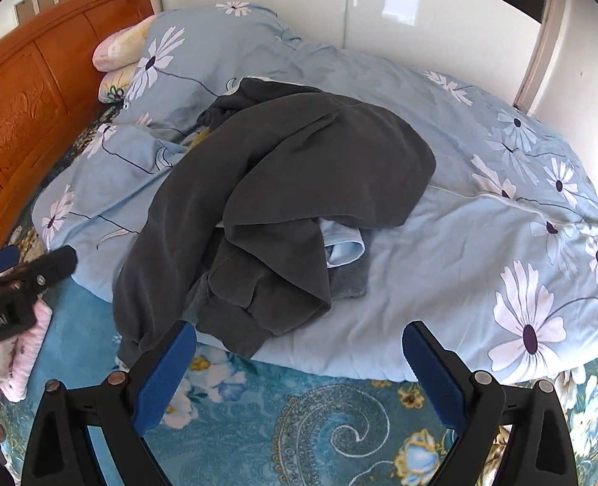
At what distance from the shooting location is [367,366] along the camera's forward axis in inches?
10.43

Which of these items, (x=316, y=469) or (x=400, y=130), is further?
(x=400, y=130)

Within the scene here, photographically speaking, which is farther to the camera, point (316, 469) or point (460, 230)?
point (460, 230)

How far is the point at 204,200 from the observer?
0.288 m

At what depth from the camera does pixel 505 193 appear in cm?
39.4

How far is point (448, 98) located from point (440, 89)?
66 mm

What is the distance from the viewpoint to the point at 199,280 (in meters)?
0.284

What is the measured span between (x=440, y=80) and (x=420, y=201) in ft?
2.069

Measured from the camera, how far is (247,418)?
0.265 m

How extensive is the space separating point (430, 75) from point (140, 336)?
3.428ft

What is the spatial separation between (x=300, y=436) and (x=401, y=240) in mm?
294

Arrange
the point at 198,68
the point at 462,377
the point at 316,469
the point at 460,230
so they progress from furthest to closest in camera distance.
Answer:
the point at 198,68
the point at 460,230
the point at 316,469
the point at 462,377

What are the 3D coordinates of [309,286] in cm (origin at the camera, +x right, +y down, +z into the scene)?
(1.2, 4.9, 28.8)

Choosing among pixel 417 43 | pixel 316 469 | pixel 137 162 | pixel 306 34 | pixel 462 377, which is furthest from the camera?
pixel 306 34

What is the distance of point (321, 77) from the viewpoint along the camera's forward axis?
2.080ft

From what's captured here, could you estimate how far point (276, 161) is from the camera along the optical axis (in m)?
0.281

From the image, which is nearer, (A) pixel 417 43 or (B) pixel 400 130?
(B) pixel 400 130

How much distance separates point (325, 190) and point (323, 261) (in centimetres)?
8.2

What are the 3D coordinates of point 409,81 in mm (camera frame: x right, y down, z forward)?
(340, -500, 637)

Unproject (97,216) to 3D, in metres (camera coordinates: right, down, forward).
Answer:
(-0.362, -0.050, 0.361)

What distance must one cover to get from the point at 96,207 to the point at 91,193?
0.041 m

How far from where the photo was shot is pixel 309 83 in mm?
613

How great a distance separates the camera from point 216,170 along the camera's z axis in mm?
289
